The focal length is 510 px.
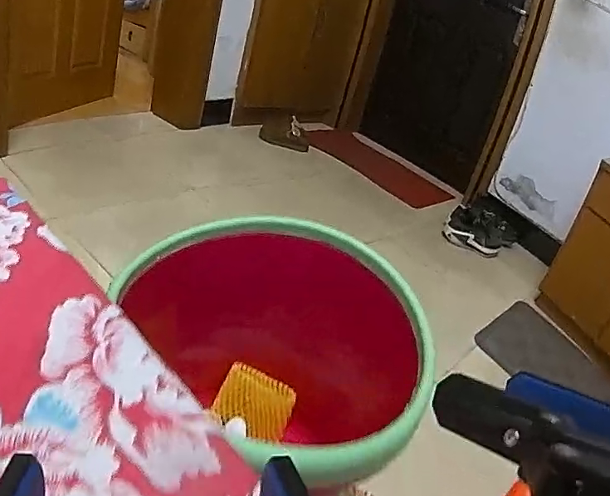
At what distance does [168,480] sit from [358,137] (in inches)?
106.39

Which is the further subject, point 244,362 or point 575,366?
point 575,366

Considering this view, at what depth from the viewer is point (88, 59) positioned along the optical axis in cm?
204.1

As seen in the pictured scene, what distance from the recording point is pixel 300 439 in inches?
20.46

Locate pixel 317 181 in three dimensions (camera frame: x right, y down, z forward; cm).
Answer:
(5.6, -26.5, 204.4)

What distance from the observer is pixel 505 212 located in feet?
7.473

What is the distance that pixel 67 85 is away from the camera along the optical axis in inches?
77.92

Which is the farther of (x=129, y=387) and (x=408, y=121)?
(x=408, y=121)

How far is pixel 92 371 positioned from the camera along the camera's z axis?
0.237 meters

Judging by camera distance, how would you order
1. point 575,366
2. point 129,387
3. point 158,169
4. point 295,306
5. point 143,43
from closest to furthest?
1. point 129,387
2. point 295,306
3. point 575,366
4. point 158,169
5. point 143,43

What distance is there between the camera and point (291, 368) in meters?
0.511

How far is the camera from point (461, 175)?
2.513 meters

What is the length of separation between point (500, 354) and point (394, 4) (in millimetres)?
1945

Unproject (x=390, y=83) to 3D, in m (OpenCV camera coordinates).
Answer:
(0.502, -0.892, 2.675)

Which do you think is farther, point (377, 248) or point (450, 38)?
point (450, 38)

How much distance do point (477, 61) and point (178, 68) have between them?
1427 millimetres

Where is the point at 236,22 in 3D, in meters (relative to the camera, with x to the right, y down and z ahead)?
(-0.233, -0.980, 2.050)

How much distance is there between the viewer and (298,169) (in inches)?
82.71

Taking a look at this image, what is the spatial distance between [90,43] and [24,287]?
83.56 inches

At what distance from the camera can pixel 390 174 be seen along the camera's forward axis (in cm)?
240.5

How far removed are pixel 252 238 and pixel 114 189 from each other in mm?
1226

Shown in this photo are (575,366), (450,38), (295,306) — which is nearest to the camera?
(295,306)

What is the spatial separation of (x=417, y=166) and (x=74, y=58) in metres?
1.751
